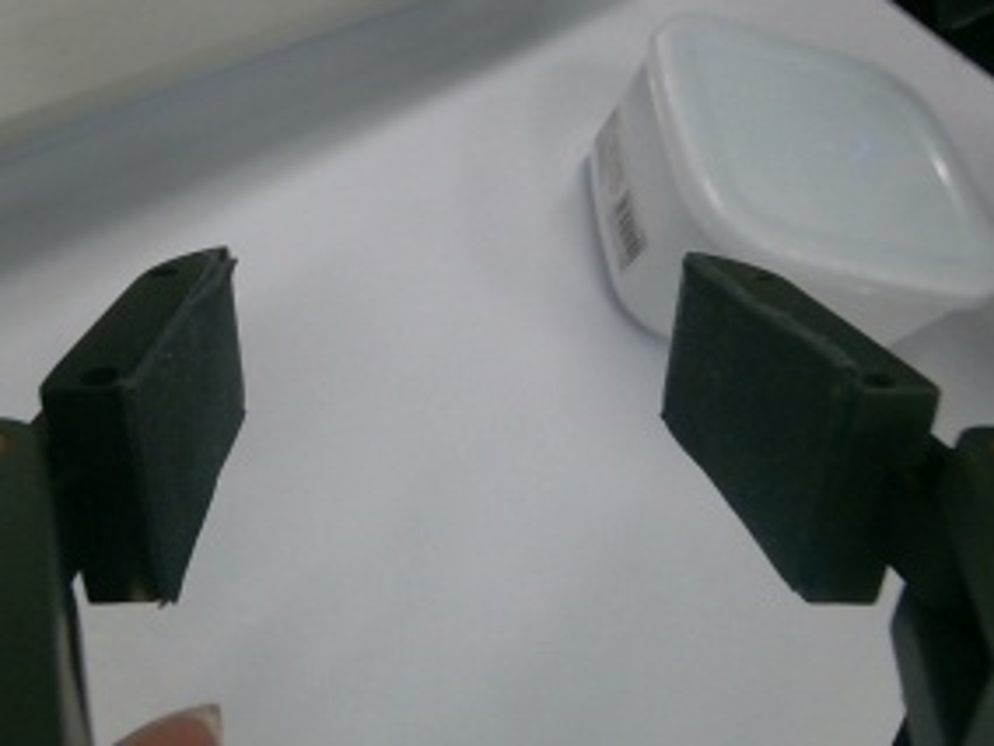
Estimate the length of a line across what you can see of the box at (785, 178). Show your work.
Real size: about 13.3 cm
Opposite edges: (589, 172), (970, 184)
Size in the image = sqrt((970 - 589)^2 + (184 - 172)^2) = 381 px
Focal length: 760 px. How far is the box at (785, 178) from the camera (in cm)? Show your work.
Depth = focal length * real size / size in the image = 760 * 13.3 / 381 = 26.5 cm
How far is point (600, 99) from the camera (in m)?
0.344
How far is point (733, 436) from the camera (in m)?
0.097
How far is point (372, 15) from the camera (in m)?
0.319
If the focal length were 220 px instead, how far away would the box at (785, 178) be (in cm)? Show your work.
Depth = focal length * real size / size in the image = 220 * 13.3 / 381 = 7.7 cm
